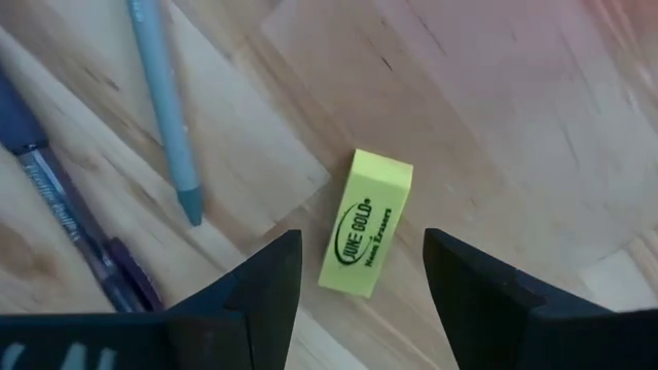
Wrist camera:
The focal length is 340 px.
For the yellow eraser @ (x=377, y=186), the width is 2 centimeters.
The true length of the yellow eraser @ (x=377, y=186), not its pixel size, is 5 centimeters.
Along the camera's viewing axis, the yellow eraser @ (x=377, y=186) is 11 centimeters out.
